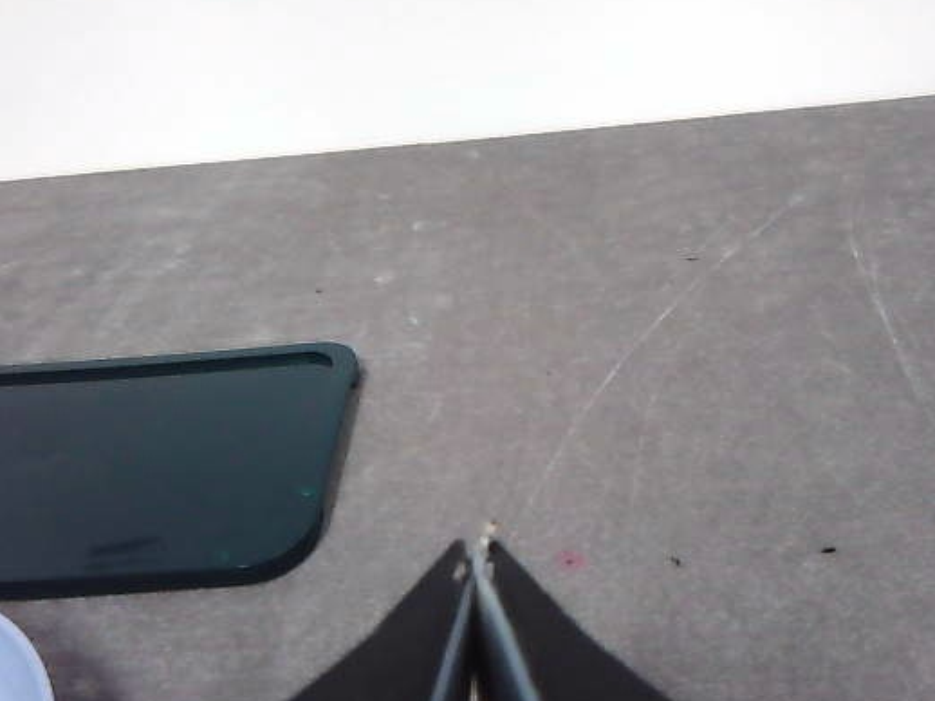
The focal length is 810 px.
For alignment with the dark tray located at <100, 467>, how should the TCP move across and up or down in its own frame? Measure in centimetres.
16.4 centimetres left; 8.3 centimetres down

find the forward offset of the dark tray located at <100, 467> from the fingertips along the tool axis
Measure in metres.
roughly 0.219 metres

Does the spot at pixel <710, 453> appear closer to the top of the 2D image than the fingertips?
yes

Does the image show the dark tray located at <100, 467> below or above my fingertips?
above

